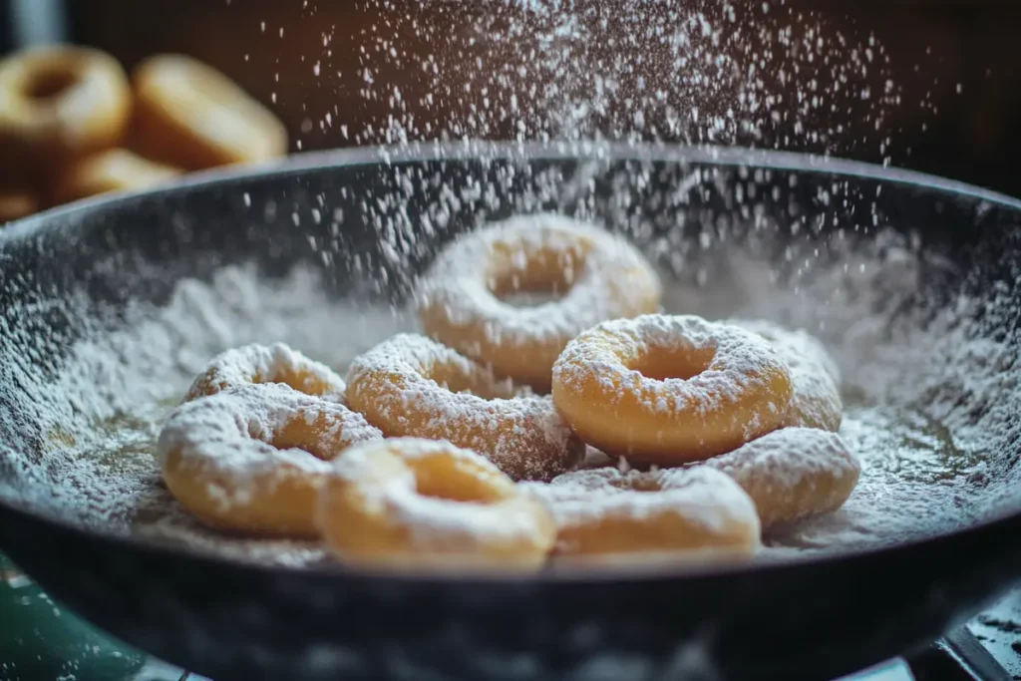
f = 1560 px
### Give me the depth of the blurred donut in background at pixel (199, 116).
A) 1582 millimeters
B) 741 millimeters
B)

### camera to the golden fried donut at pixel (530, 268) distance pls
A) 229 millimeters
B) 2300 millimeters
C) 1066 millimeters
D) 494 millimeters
D)

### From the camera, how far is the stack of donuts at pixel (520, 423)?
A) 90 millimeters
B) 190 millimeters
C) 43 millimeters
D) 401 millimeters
D)

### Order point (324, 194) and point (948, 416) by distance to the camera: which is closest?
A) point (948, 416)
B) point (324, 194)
A)

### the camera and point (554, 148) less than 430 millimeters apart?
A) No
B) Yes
A)

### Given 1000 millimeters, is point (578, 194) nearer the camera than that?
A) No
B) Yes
B)

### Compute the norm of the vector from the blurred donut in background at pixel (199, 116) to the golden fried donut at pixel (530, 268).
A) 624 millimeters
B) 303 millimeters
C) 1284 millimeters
B)

